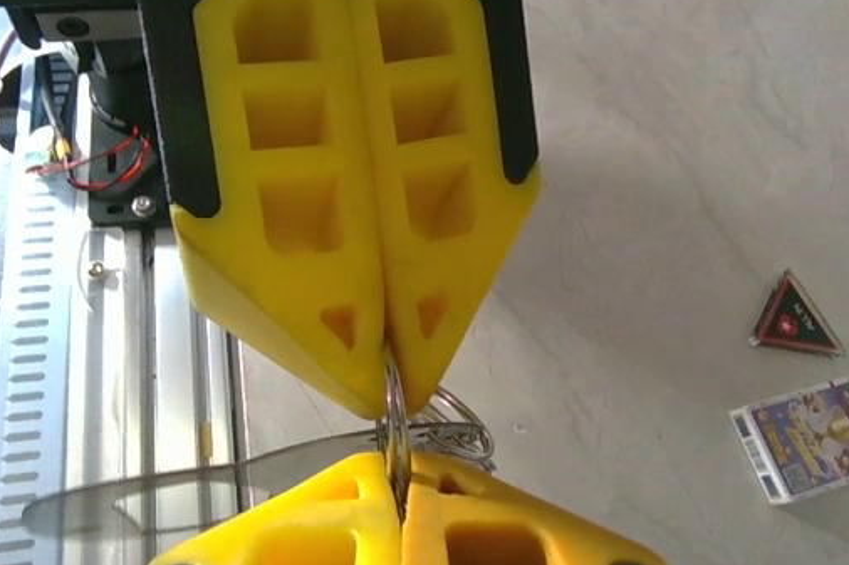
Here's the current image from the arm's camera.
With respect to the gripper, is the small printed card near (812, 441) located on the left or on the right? Right
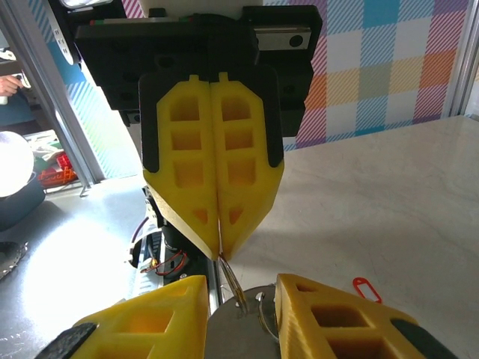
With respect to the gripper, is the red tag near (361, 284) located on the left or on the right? Right
